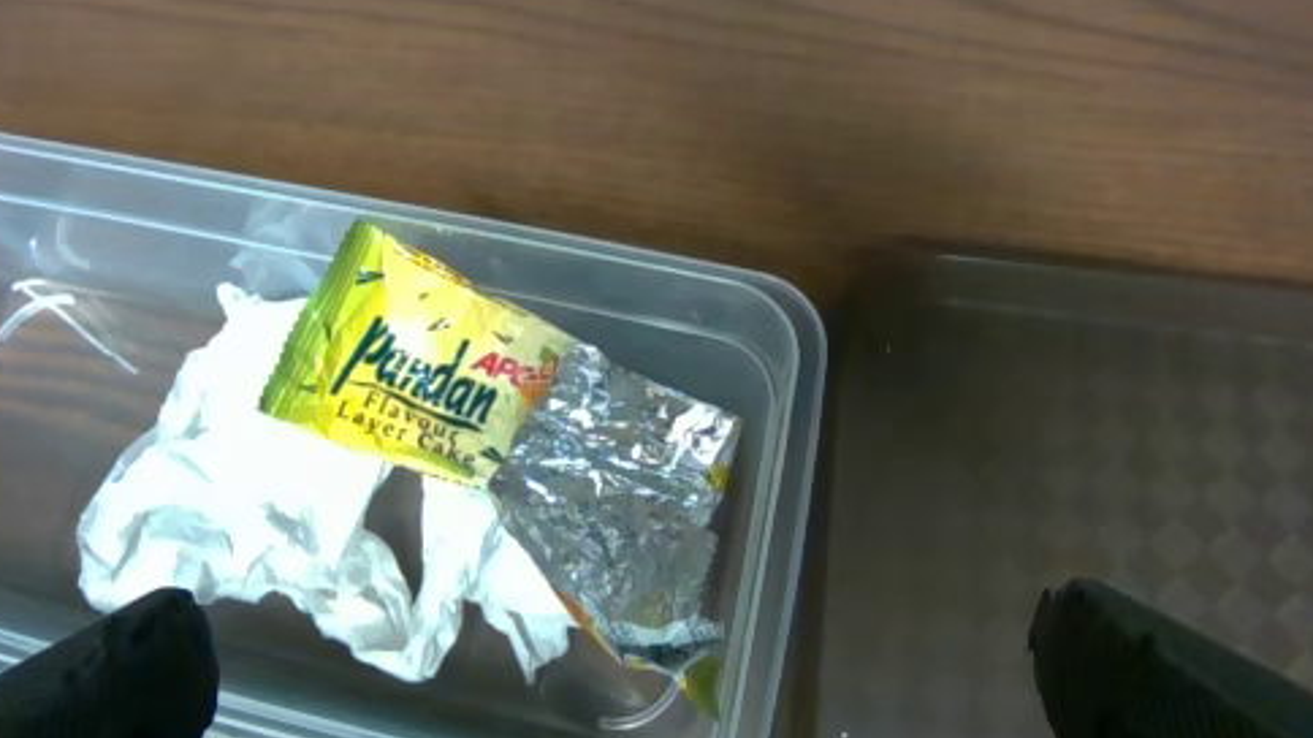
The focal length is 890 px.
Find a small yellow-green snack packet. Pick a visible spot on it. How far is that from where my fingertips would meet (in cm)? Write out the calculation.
Where the fingertips would meet: at (608, 633), depth ~ 9.5 cm
Small yellow-green snack packet: at (413, 373), depth ~ 24.1 cm
Forward = object depth - fingertip depth = 24.1 - 9.5 = 14.6 cm
Right of the fingertips ~ -5.5 cm
Down from the fingertips ~ -2.0 cm
Straight-line distance = sqrt(forward**2 + right**2 + down**2) = sqrt(14.6**2 + (-5.5)**2 + (-2.0)**2) = 15.7 cm
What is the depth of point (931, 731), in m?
0.264
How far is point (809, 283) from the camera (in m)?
0.326
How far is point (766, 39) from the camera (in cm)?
37.2
